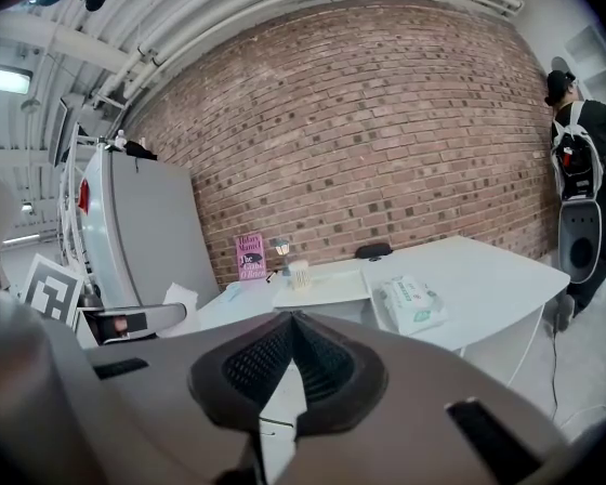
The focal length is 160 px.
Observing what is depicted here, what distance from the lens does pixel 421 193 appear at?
702mm

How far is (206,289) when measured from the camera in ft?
2.822

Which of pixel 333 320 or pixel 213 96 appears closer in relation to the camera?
pixel 333 320

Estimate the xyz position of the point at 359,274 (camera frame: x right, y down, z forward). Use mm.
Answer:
(161, 91, 453)

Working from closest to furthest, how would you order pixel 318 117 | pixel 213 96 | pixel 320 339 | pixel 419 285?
1. pixel 320 339
2. pixel 419 285
3. pixel 318 117
4. pixel 213 96

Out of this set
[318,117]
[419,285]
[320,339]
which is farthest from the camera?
[318,117]

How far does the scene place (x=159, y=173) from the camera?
0.630m

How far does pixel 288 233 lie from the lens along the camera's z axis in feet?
2.858

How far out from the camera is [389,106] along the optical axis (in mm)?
636

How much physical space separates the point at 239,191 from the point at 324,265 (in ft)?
2.074

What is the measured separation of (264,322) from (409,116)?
1.042 metres

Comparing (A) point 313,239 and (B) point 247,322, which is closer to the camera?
(B) point 247,322

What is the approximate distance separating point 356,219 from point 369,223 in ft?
0.224

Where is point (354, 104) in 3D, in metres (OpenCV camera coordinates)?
(0.277, -0.702, 0.667)

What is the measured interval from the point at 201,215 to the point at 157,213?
1.154 feet

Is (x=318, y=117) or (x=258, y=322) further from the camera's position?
(x=318, y=117)

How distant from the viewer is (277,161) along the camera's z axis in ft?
2.631

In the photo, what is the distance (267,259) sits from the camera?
92.6cm

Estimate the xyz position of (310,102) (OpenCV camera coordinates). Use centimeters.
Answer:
(4.9, -74.4, 70.2)

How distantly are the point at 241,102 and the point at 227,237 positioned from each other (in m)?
0.856

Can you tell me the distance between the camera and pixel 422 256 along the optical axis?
60.8 centimetres

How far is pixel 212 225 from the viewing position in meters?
0.958

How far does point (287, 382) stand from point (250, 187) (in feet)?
2.863
